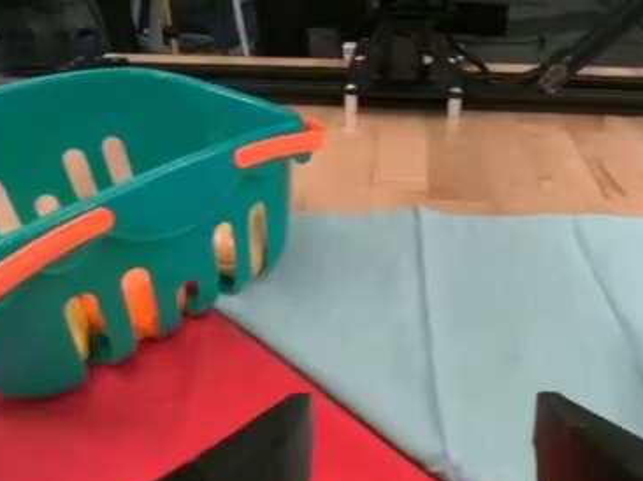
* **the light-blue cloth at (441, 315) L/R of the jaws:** right
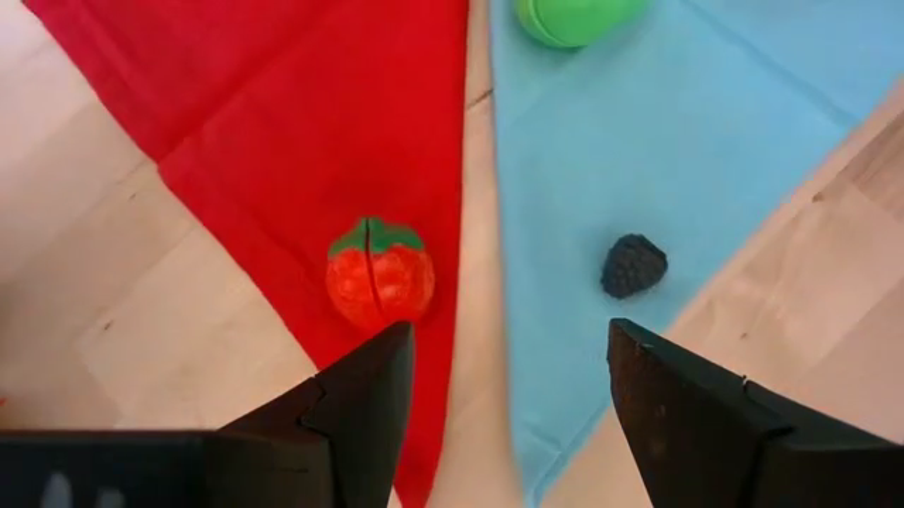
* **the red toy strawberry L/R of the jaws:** left
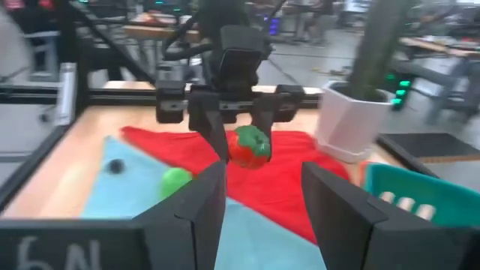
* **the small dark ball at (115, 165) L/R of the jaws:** left
